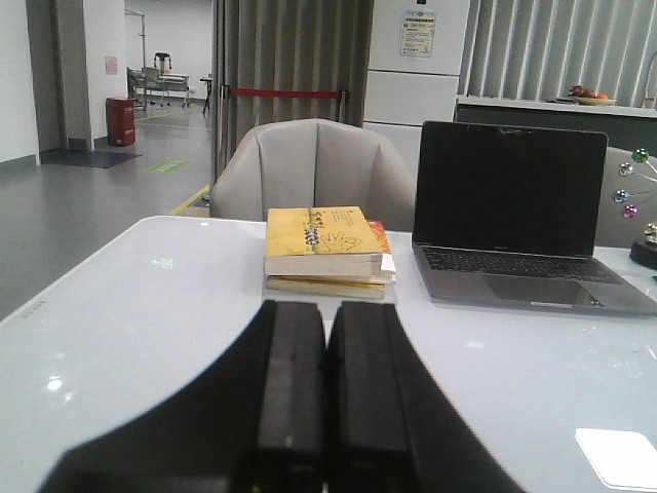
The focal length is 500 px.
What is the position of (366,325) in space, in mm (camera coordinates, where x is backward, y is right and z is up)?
(-104, 8, -21)

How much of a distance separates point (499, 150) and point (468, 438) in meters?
0.799

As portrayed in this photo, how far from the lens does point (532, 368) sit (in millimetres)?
514

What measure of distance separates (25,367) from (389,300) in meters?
0.400

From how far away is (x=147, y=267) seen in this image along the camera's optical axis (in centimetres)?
70.2

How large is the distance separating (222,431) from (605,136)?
0.889 metres

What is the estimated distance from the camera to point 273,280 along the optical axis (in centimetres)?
63.8

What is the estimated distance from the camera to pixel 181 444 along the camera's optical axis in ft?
0.214

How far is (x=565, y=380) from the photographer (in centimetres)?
49.7

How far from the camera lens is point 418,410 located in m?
0.078

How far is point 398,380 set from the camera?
8.5 cm

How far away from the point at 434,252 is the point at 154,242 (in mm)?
444

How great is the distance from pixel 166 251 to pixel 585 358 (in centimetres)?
57.4

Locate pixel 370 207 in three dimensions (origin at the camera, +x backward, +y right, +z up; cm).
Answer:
(-117.5, 9.5, 3.7)

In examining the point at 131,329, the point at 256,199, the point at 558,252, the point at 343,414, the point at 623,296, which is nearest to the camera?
the point at 343,414

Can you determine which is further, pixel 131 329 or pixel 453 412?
pixel 131 329

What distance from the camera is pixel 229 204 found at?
1081mm

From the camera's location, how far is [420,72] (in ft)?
10.048

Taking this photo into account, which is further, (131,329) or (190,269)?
(190,269)

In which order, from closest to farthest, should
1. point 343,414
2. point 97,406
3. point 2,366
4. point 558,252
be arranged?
point 343,414
point 97,406
point 2,366
point 558,252

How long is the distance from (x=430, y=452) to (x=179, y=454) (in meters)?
0.033

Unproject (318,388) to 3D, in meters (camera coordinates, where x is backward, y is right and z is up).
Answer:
(-0.084, -0.002, -0.028)
